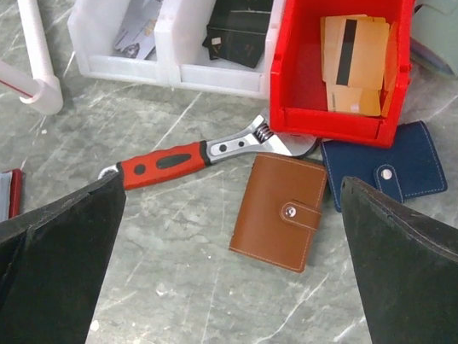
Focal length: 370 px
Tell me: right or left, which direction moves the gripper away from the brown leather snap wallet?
Left.
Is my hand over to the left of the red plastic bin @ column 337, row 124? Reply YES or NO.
YES.
